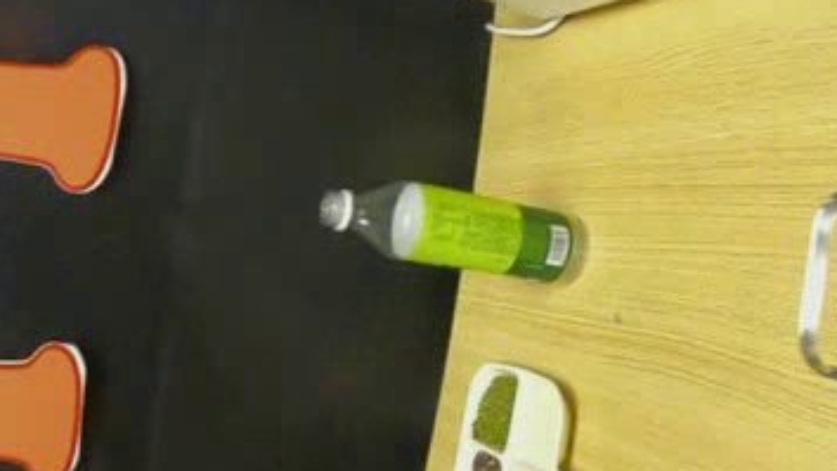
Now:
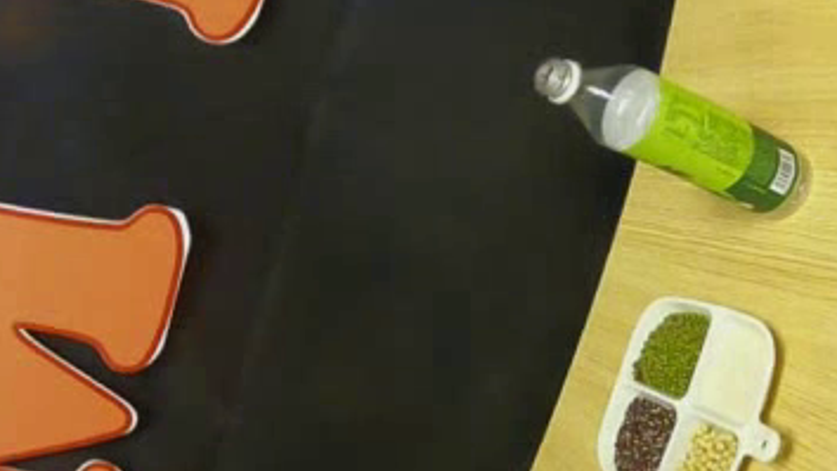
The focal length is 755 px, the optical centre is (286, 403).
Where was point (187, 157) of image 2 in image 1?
[72, 295]
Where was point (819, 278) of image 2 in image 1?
[597, 337]
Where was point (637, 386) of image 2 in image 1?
[475, 443]
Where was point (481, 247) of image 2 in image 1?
[335, 334]
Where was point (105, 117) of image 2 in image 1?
out of view
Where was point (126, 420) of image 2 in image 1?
out of view
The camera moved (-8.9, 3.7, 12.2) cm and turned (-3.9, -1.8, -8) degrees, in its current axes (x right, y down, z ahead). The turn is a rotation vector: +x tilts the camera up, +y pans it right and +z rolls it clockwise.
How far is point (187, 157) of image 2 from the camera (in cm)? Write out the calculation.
Match in image 1: (72, 295)
Lens distortion: too large to triangulate
Depth ≈ 61.0 cm
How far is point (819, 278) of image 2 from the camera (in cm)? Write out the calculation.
Match in image 1: (597, 337)
Lens distortion: too large to triangulate
Depth ≈ 39.9 cm
